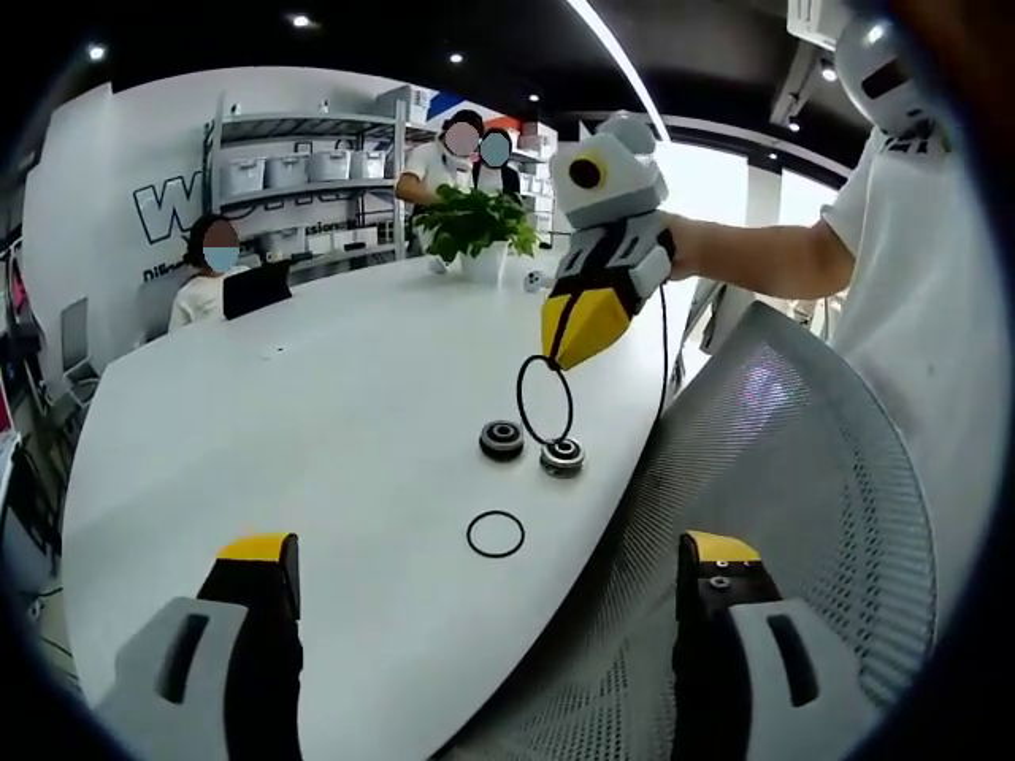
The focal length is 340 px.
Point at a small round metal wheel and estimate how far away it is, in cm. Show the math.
Location: (501, 443)
Opposite edges: (479, 440), (522, 440)
Apparent span = 522 - 479 = 43 px
True span ~ 4.1 cm
Depth = focal length * true span / apparent span = 340 * 4.1 / 43 = 32.4 cm
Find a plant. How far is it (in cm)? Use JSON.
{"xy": [470, 221], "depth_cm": 86.9}
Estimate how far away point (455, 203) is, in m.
0.889
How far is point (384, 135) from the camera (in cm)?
234.6
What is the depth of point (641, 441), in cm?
34.3
